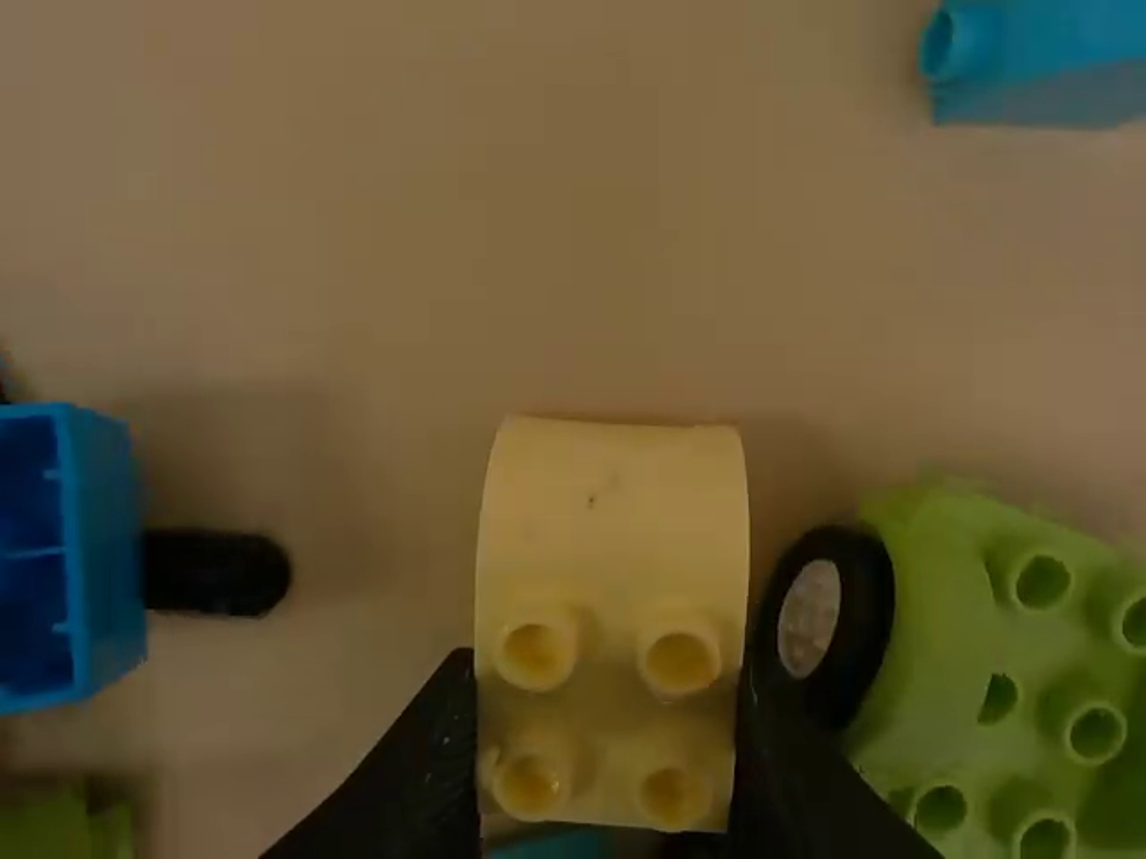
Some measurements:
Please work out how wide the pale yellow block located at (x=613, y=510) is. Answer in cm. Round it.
3

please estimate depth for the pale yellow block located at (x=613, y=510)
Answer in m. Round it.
0.08

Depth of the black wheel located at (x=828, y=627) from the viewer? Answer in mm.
89

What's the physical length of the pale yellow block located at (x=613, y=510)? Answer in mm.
50

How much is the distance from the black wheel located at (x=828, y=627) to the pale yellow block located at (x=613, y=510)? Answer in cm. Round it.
3

